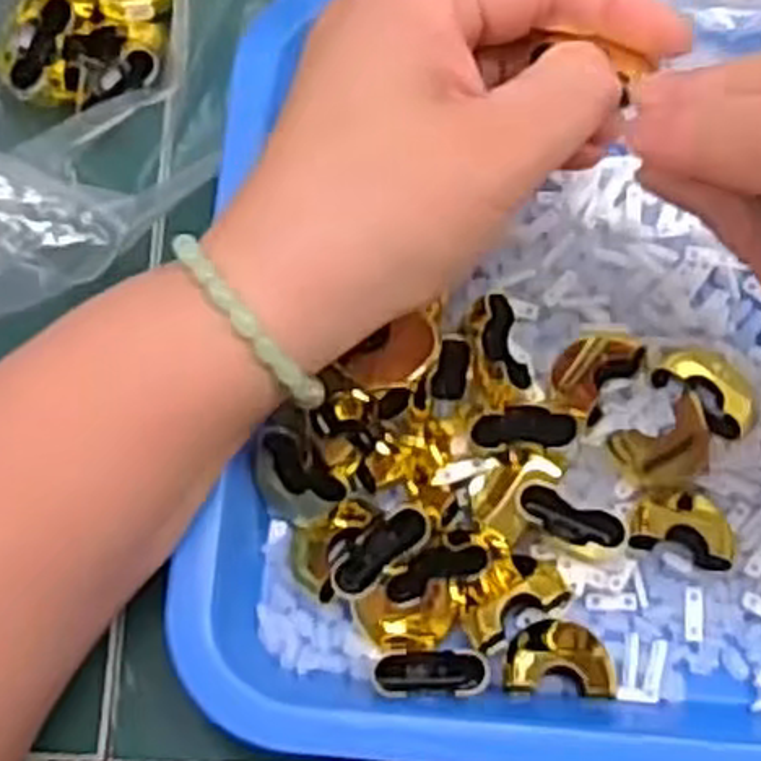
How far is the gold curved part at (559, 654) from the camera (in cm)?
30.6
